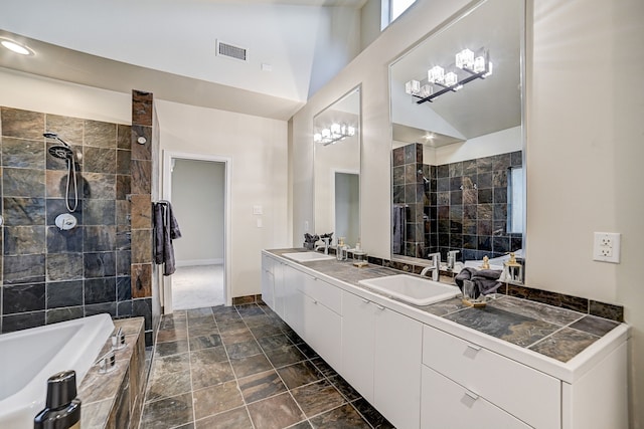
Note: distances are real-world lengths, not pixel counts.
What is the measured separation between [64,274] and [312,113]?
3179mm

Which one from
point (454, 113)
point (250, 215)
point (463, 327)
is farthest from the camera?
point (250, 215)

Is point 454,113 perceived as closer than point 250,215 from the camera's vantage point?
Yes

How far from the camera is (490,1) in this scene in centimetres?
158

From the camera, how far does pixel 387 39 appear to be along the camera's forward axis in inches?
89.8

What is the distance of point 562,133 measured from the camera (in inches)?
50.2

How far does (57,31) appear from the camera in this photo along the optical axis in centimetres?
231

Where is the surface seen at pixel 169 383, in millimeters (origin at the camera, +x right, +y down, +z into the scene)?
(-1158, 1284, 2055)

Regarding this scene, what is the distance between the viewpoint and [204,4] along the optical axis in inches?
110

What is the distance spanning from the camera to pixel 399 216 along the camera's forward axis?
2207 millimetres

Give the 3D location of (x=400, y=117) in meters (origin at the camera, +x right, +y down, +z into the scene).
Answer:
(0.65, -0.80, 2.22)

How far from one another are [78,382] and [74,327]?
3.55 ft

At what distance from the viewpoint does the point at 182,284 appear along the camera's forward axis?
16.0ft

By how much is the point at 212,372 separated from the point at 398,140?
2436 millimetres

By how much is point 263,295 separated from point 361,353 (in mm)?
1959

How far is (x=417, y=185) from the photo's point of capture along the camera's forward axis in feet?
6.88

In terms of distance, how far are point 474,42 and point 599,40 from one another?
0.66 meters

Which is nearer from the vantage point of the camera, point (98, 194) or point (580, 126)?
point (580, 126)

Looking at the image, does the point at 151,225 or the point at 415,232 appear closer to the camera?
the point at 415,232

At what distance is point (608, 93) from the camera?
115cm

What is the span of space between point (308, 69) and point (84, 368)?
3579mm

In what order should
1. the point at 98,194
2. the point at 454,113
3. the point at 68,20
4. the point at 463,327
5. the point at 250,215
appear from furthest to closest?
the point at 250,215
the point at 98,194
the point at 68,20
the point at 454,113
the point at 463,327

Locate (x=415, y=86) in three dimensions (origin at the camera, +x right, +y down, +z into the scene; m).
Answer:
(0.72, -0.99, 2.09)
